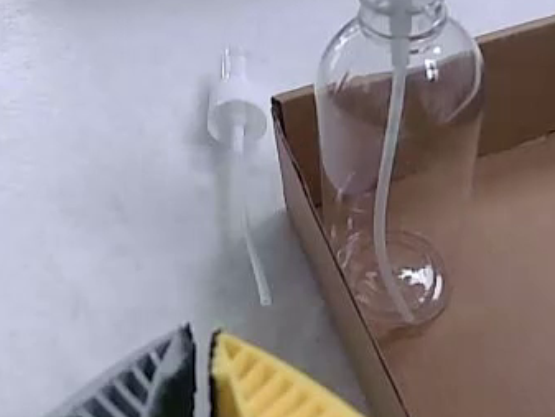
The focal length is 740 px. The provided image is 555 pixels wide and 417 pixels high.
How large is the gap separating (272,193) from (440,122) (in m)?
0.106

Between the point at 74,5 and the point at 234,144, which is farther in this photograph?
the point at 74,5

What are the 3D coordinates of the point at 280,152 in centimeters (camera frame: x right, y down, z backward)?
(0.1, -1.8, -23.5)

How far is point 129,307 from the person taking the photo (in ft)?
0.809

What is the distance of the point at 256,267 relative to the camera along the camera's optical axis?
25.2 centimetres

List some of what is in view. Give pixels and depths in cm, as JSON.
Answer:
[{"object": "box wall", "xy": [321, 241], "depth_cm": 20.6}]

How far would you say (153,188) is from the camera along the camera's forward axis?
0.922 ft

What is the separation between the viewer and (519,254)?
0.800ft

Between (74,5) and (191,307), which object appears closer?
(191,307)

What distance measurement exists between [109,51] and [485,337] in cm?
21.1

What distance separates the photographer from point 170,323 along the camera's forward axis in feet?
0.791

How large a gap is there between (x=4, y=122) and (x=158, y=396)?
0.772 ft

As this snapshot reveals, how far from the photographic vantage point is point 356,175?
0.638 feet

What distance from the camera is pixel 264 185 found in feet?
0.912

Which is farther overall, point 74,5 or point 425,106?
point 74,5

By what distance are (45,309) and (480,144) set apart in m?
0.162

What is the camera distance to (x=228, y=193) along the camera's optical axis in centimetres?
27.7

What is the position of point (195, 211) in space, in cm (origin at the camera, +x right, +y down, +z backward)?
(-3.0, 0.1, -27.2)
